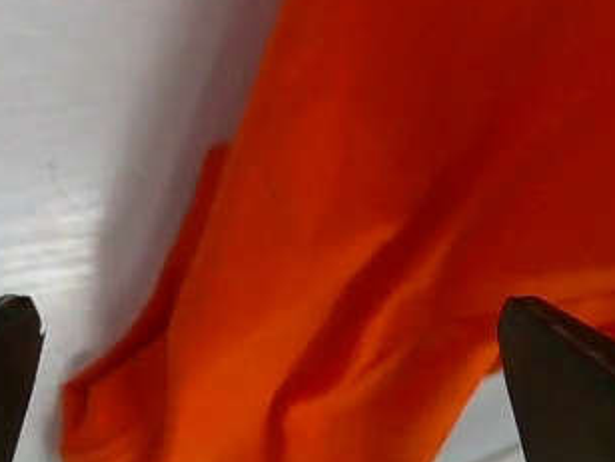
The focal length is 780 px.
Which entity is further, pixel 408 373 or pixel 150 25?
pixel 408 373

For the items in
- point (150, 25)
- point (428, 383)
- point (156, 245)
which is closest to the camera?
point (150, 25)

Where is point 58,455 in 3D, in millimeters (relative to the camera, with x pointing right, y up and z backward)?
(-85, -77, -267)

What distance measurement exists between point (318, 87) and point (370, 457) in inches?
6.32

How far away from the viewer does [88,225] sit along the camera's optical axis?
0.253 m

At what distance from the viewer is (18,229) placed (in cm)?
24.0

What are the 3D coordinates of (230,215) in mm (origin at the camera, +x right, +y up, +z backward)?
(-24, 5, -247)

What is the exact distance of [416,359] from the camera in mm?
306

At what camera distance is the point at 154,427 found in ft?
0.841

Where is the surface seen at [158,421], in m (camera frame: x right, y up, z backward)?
(-0.049, -0.062, -0.255)

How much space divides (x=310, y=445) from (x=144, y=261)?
0.108 meters

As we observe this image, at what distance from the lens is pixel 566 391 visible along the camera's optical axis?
0.117m

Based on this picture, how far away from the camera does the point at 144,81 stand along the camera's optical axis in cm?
24.9

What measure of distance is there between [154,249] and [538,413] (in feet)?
0.547

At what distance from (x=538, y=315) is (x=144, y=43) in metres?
0.162

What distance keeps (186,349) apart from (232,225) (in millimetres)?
41

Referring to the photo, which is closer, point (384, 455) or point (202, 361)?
point (202, 361)

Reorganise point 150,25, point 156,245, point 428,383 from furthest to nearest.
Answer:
point 428,383, point 156,245, point 150,25

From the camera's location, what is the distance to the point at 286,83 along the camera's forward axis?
250 mm

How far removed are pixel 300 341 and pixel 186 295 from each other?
5.0 centimetres

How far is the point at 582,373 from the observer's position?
0.361 feet

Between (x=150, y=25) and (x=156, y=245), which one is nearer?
(x=150, y=25)

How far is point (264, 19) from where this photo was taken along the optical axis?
0.870 feet
